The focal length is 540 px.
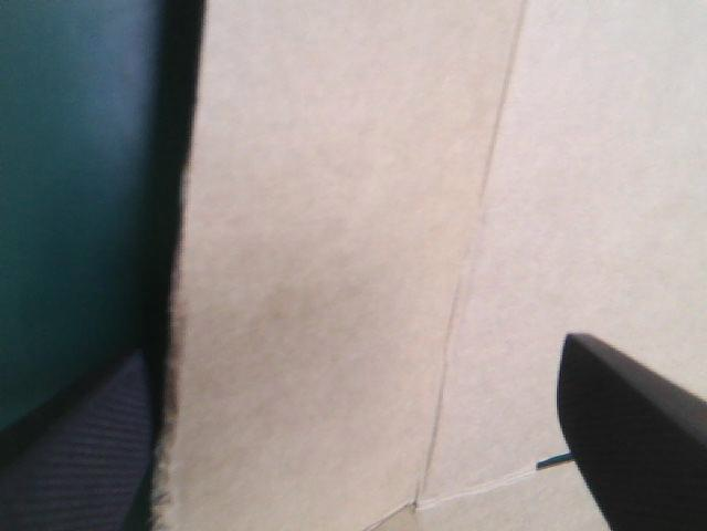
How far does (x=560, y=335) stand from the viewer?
0.217 metres

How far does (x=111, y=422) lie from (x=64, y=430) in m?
0.014

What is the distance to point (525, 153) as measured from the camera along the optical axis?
181mm

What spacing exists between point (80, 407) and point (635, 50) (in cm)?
19.8

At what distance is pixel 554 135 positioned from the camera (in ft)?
0.605

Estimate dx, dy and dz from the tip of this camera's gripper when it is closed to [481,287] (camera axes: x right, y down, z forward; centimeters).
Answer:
(4.4, -1.5, 6.9)

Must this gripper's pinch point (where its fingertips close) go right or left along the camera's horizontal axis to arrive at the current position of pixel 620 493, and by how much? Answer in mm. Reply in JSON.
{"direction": "right", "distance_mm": 46}

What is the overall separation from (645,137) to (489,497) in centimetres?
15.4

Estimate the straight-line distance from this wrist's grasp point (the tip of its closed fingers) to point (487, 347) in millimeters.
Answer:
93

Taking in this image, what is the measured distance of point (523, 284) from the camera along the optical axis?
0.651ft

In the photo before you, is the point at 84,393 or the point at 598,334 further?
the point at 598,334

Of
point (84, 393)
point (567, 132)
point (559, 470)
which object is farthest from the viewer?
point (559, 470)

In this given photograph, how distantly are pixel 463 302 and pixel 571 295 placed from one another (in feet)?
0.179

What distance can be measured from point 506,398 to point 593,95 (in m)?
0.115

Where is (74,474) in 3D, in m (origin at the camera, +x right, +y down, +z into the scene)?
(-0.044, 0.038, 0.089)

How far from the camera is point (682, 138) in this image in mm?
217

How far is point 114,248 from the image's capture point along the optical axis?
0.123m

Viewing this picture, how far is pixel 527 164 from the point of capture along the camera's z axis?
183 mm

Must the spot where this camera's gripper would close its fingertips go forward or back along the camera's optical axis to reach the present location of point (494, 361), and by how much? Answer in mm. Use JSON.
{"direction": "forward", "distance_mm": 83}

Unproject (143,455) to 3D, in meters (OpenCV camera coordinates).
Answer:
(-0.042, 0.045, 0.113)

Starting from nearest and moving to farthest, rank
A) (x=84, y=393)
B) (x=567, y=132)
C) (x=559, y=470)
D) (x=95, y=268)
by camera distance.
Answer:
(x=84, y=393)
(x=95, y=268)
(x=567, y=132)
(x=559, y=470)

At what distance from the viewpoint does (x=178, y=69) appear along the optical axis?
118 mm

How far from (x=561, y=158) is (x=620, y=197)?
0.124 ft

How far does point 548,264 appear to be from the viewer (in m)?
0.202

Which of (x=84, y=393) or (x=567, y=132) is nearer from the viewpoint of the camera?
(x=84, y=393)

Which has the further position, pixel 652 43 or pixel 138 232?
pixel 652 43

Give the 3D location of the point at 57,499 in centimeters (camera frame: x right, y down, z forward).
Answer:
(-4.4, 4.0, 8.4)
